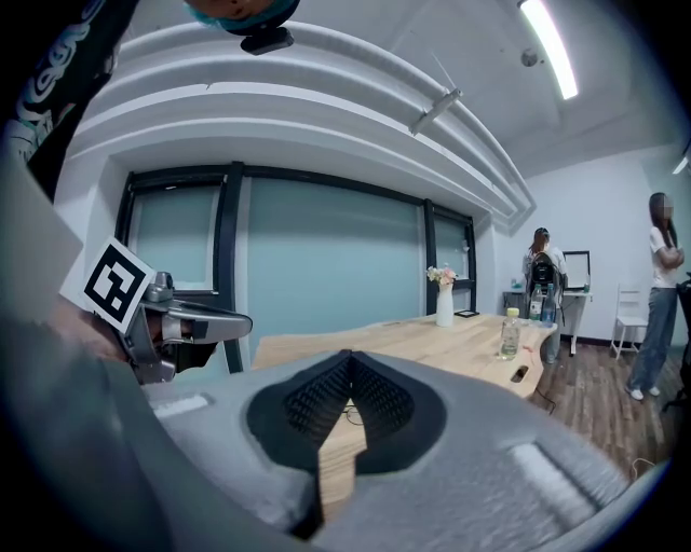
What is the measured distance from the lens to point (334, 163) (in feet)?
3.308

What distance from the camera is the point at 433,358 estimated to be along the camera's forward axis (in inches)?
19.71

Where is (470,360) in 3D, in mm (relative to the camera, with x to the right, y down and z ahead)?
(418, 303, 445)

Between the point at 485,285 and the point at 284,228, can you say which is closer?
the point at 284,228

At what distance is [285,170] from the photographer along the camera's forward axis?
1028mm

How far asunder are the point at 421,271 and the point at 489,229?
120.7cm

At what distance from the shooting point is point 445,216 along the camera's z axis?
166.8 centimetres

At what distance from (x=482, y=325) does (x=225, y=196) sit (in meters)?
1.742

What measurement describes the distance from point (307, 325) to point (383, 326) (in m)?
0.558

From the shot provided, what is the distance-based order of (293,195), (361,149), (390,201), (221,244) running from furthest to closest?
(390,201) → (293,195) → (361,149) → (221,244)

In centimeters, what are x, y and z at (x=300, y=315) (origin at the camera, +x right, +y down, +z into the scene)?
(-33.9, 30.6, 112.3)

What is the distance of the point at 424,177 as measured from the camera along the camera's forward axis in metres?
1.165

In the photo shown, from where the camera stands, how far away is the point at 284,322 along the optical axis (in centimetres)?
107.8

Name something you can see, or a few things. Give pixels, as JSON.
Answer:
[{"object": "clear bottle", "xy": [510, 331]}, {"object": "glasses", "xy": [353, 415]}]

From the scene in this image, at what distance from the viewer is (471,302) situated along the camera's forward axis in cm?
193.3

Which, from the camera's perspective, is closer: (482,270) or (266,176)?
(266,176)

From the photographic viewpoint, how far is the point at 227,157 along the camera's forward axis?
0.797 metres

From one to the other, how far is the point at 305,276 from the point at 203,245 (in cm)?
74.2
